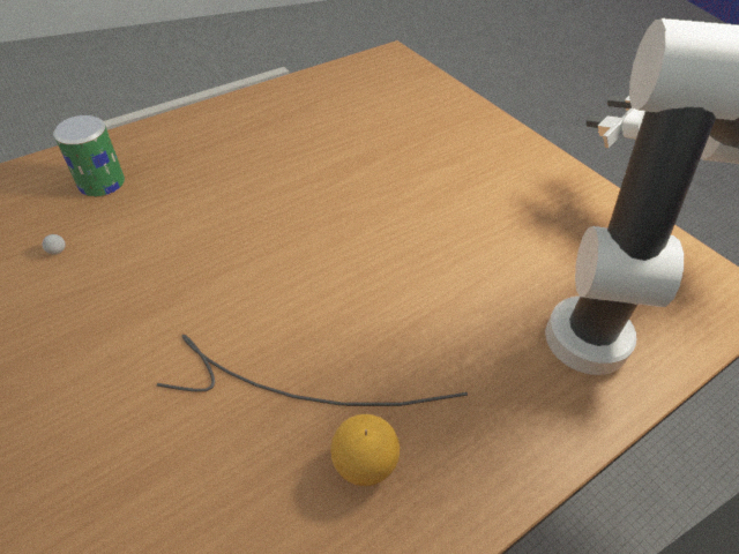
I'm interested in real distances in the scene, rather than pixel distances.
> Next, the distance between point column 345, row 431 and point column 648, row 172.
40 centimetres
> How much distance separates the camera from the can @ column 89, row 155?
86 centimetres
> Tell me the distance between the camera and point column 53, row 395.
68 centimetres
> State how much farther from the camera the ball @ column 53, row 244 is than point column 131, row 429.
16 centimetres
> How far into the scene is point column 648, row 172, counting from the camera?
56 centimetres
> What's the depth to point column 345, row 431?
59 centimetres
